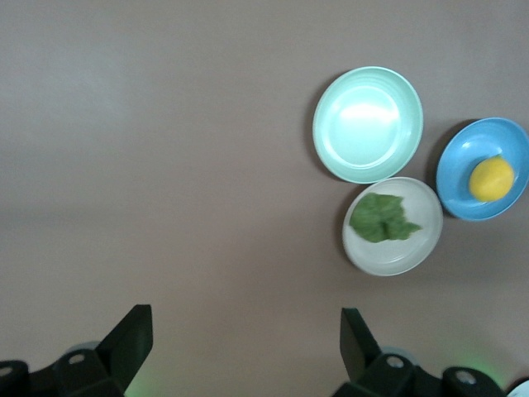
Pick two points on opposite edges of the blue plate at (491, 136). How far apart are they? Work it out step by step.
True size ≈ 19.4 cm
Edge pixels: (482, 119), (482, 219)
Apparent size = 219 − 119 = 100 px
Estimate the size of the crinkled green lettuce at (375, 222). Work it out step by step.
True size ≈ 9.5 cm
Edge pixels: (358, 234), (401, 206)
Apparent size = √((401 − 358)² + (234 − 206)²) = 51 px
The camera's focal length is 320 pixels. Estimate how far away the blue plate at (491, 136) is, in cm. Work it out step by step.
Distance = focal length × true size / apparent size = 320 × 19.4 / 100 = 62.1 cm
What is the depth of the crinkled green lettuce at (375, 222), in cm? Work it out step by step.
Distance = focal length × true size / apparent size = 320 × 9.5 / 51 = 59.6 cm
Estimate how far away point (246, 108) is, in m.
0.537
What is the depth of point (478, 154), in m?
0.612
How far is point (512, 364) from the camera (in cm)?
76.6
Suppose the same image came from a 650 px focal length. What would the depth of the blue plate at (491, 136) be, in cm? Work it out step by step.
Distance = focal length × true size / apparent size = 650 × 19.4 / 100 = 126.1 cm
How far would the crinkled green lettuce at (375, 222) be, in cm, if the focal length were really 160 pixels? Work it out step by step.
Distance = focal length × true size / apparent size = 160 × 9.5 / 51 = 29.8 cm
